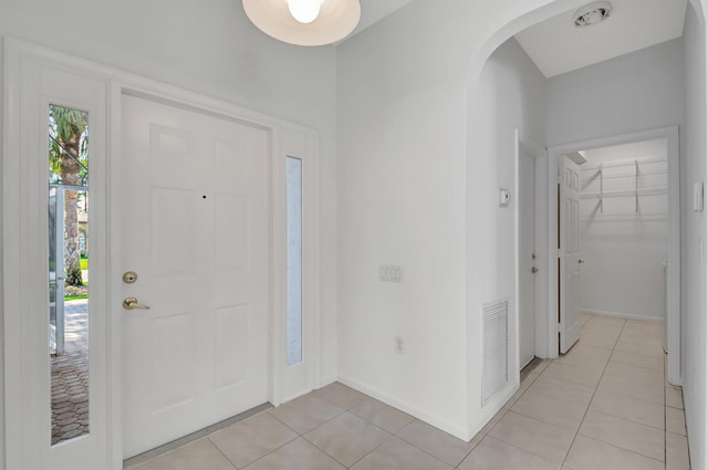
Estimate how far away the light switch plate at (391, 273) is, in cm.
243.6
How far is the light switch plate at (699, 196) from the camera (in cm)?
151.4
